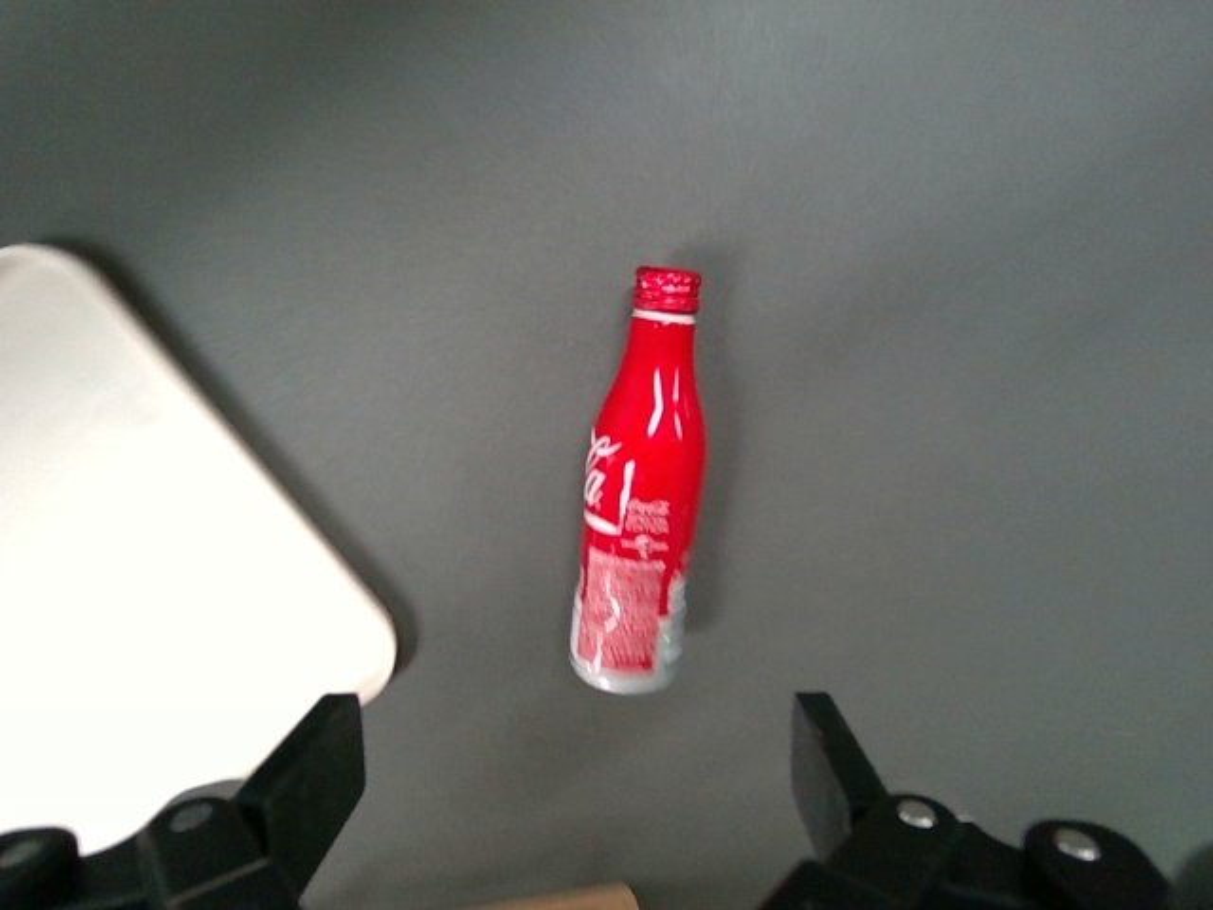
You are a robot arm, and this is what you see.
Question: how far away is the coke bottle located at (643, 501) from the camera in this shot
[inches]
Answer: Depth: 11.7 inches.

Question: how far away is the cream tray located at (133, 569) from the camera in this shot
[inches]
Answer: Depth: 14.1 inches.

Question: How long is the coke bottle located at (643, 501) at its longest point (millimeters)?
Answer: It's 180 millimeters long.

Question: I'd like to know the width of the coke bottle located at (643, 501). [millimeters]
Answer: Looks like 50 millimeters.

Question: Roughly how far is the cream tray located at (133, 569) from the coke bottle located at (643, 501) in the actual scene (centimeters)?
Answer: Straight line: 26.0 centimeters.

